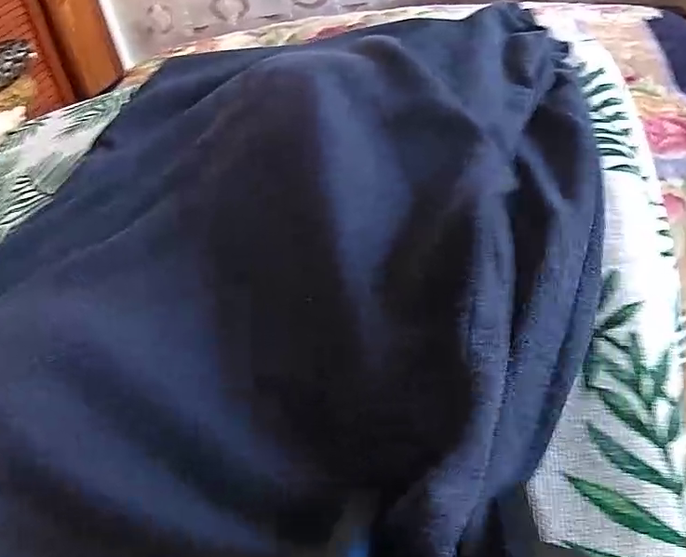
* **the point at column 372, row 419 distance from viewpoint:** 4.9 in
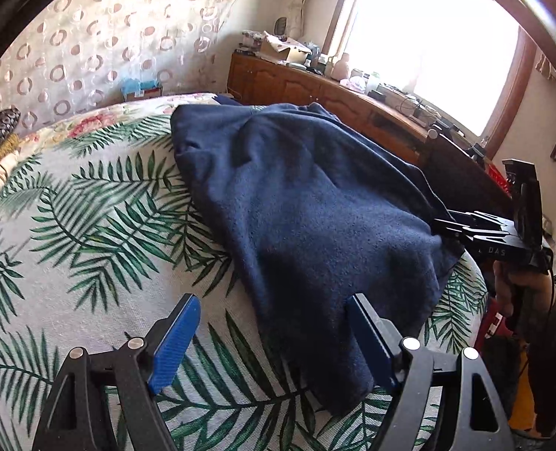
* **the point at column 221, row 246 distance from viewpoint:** 6.0 in
